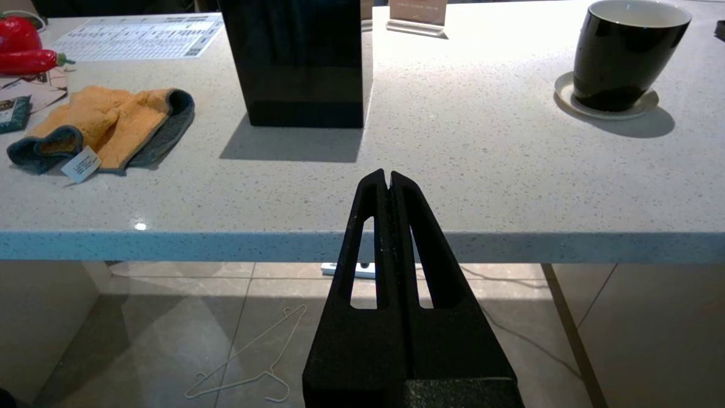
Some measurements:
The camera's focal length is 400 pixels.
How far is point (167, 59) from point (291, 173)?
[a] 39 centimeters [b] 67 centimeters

[a] 39 centimeters

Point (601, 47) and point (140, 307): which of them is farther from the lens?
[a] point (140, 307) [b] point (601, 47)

[a] point (140, 307)

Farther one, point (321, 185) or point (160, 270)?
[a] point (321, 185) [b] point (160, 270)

[b] point (160, 270)

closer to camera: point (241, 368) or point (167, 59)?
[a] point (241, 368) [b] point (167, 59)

[b] point (167, 59)

